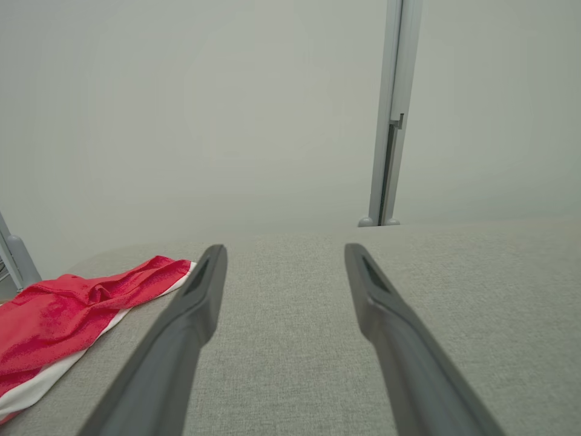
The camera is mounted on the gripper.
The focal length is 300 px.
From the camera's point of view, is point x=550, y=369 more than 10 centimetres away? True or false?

true

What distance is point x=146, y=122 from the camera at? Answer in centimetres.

Close to 68.5 centimetres.

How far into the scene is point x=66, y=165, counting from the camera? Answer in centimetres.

Its depth is about 71.6 centimetres.

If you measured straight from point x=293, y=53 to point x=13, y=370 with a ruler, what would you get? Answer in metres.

Estimated: 0.668 metres.

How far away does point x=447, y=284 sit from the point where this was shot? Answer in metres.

Roughly 0.315 metres.

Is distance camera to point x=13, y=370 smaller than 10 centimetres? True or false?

false

